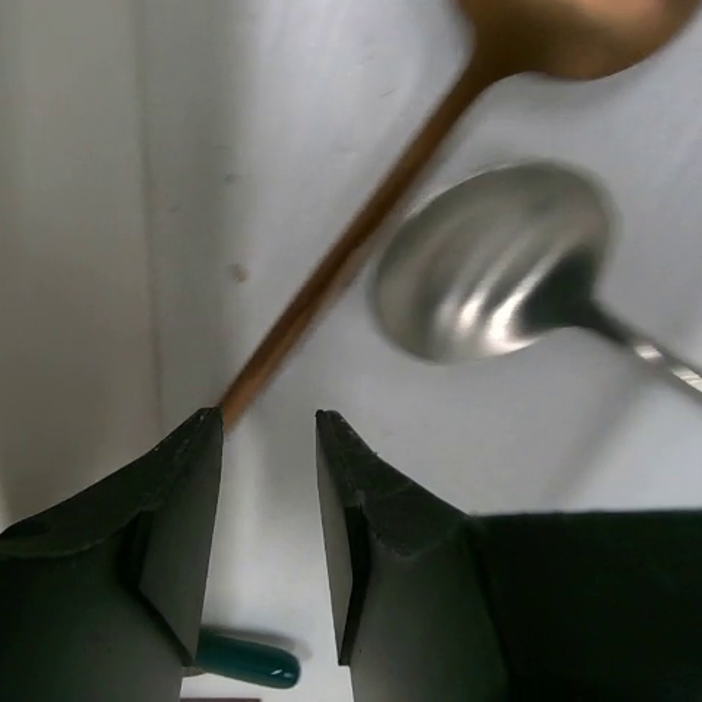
Operator: Seen by the camera, which item is not farther left, the slim copper handle at pixel (345, 256) or the copper spoon at pixel (576, 40)?
Options: the copper spoon | the slim copper handle
Robot: the copper spoon
Operator: If we keep only the pixel columns to the right of the copper spoon at pixel (576, 40)'s center, is the slim copper handle at pixel (345, 256)'s center kept?
Options: yes | no
Robot: no
Operator: With x increasing rightward, is the step dx from the silver spoon at pixel (492, 269) to the image centre positive?
Options: no | yes
Robot: no
